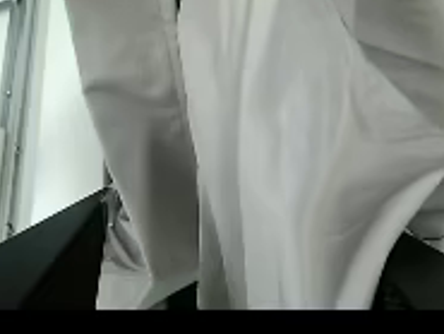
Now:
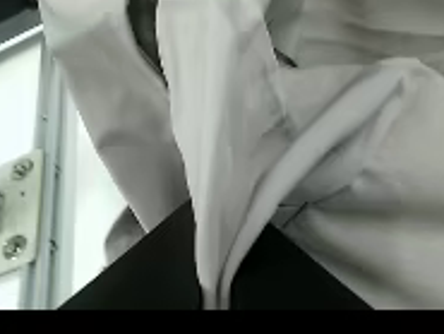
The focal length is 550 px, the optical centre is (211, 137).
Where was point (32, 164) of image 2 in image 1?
out of view
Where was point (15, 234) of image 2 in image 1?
out of view
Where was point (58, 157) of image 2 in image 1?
[19, 138]
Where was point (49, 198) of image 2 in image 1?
[8, 180]
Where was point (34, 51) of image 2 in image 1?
[1, 18]
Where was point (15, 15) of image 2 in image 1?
out of view
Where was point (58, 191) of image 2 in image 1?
[19, 173]
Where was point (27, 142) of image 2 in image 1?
out of view
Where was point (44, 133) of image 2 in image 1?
[7, 110]
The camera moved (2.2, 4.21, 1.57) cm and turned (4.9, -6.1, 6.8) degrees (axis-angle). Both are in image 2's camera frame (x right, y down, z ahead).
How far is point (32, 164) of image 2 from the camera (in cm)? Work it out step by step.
Match in image 1: out of view, so can't triangulate
Depth ≈ 48.7 cm
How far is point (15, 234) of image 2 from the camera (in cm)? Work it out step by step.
Match in image 1: out of view, so can't triangulate
Depth ≈ 45.2 cm
